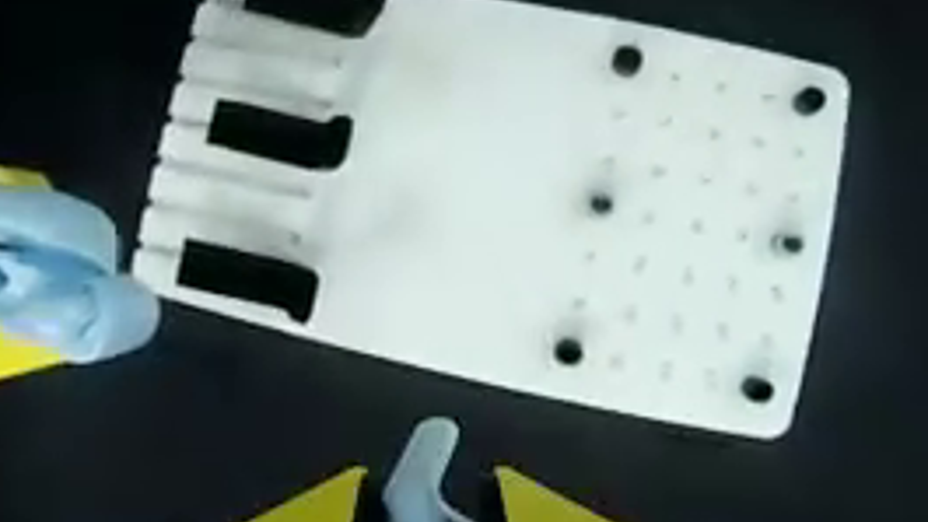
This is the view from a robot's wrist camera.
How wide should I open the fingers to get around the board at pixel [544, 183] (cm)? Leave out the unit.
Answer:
15.8
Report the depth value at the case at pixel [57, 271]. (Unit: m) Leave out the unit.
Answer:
0.168
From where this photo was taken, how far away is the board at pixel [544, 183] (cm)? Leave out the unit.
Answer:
29.9
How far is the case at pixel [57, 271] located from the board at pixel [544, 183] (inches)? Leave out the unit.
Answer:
7.5
